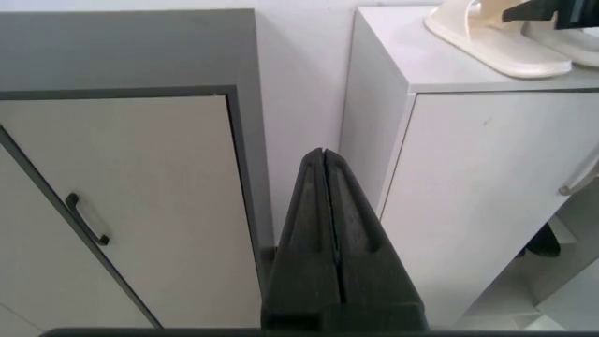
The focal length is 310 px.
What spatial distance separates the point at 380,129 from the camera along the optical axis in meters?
0.401

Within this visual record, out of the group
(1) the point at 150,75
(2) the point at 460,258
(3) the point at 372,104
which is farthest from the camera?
(2) the point at 460,258

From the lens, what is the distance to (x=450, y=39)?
0.363m

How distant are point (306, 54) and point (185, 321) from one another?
0.609m

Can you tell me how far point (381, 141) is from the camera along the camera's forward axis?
1.308ft

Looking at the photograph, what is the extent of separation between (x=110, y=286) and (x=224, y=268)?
0.217 meters

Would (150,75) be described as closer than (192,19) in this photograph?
Yes

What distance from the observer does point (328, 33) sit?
0.533 m

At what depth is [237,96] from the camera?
0.311 meters

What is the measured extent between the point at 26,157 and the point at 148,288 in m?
0.311

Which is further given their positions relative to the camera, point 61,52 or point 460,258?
point 460,258

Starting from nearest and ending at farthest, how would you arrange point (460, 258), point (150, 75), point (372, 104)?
1. point (150, 75)
2. point (372, 104)
3. point (460, 258)

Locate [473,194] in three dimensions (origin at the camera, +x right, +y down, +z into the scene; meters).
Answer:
(0.246, 0.031, 0.427)

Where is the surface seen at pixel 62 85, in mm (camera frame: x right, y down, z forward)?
(-232, -86, 301)

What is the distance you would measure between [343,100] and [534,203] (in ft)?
1.192

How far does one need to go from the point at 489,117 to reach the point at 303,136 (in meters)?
0.387

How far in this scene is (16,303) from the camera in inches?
22.81

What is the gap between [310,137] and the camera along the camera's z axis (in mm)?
676

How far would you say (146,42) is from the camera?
1.268 ft

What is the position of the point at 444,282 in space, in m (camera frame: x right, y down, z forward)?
(0.289, 0.216, 0.600)

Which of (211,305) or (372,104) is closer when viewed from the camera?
(372,104)

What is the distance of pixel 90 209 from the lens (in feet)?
1.348

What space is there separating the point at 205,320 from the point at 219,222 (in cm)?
35.6
